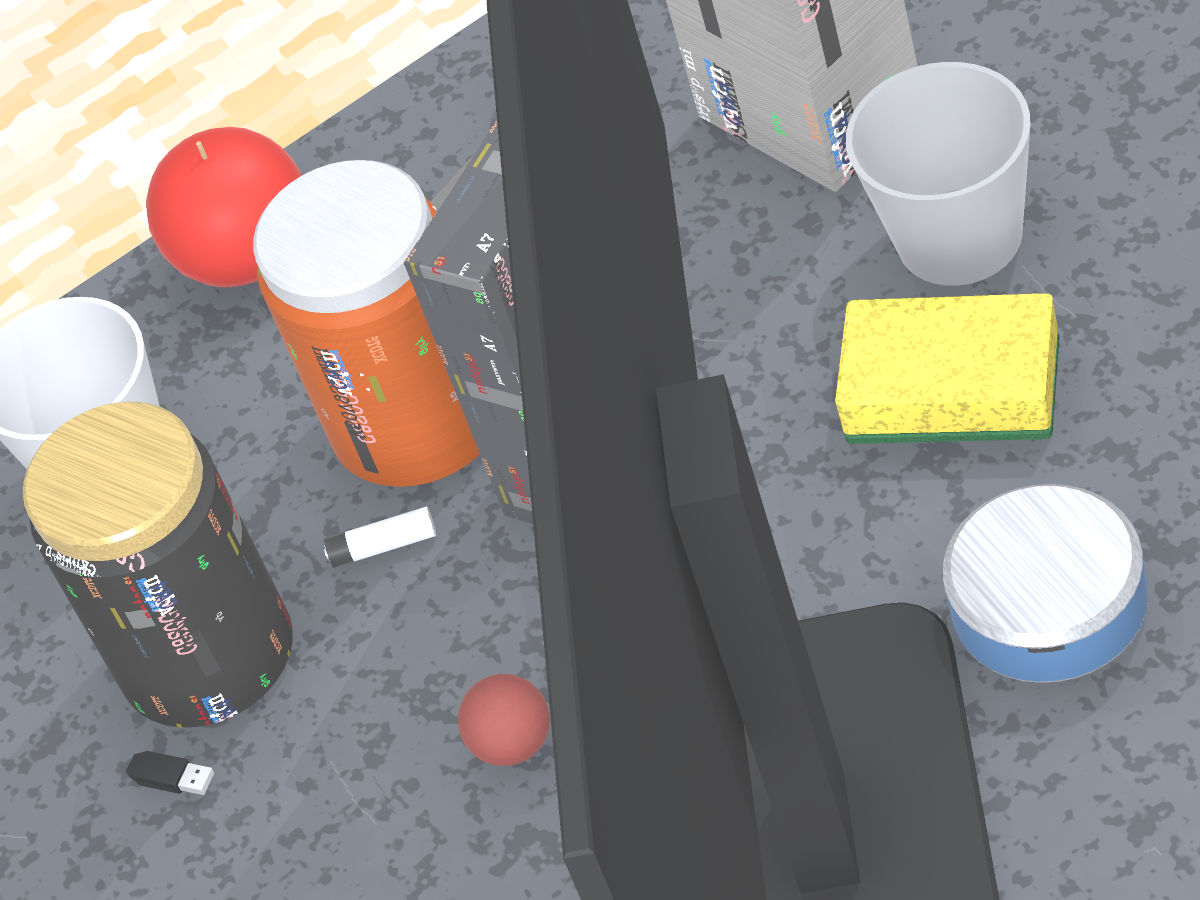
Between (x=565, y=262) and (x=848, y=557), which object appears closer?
(x=565, y=262)

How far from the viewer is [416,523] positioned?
158.6 cm

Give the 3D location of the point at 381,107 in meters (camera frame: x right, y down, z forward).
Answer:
(-0.112, -0.175, 1.774)

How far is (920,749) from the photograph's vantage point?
145.7cm

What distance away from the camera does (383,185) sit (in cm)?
154.0

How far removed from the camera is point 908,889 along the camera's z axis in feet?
4.650

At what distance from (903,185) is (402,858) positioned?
0.404 meters

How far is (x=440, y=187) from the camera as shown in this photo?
1.731 metres

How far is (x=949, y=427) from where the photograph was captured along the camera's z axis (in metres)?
1.556

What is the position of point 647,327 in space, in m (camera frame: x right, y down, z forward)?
(0.018, -0.045, 1.283)

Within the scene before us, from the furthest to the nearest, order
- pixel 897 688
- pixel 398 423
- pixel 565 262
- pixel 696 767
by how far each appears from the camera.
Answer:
1. pixel 398 423
2. pixel 897 688
3. pixel 696 767
4. pixel 565 262

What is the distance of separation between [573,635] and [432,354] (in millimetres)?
646

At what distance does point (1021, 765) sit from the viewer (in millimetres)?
1453

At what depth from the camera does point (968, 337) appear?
1559 millimetres

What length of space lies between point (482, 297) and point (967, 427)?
0.804 feet

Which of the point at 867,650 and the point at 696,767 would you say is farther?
the point at 867,650

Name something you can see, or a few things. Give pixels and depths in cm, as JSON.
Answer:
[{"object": "battery", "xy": [379, 537], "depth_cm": 158.6}, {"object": "cup", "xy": [944, 153], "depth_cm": 163.6}]

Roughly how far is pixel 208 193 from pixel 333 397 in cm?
15.6
